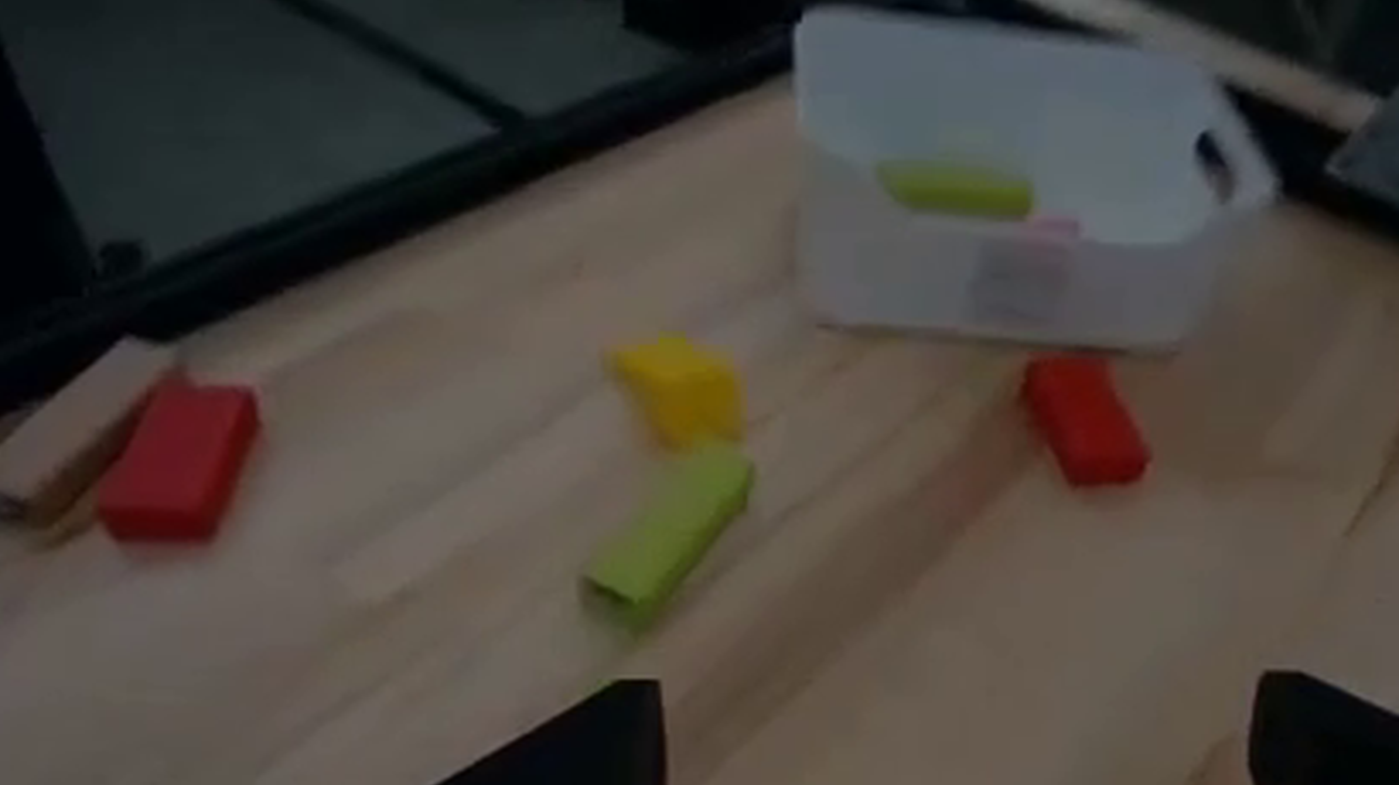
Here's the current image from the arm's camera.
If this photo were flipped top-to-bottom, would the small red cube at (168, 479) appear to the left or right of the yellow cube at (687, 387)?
Left.
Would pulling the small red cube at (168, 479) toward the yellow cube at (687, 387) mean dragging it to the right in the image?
Yes.
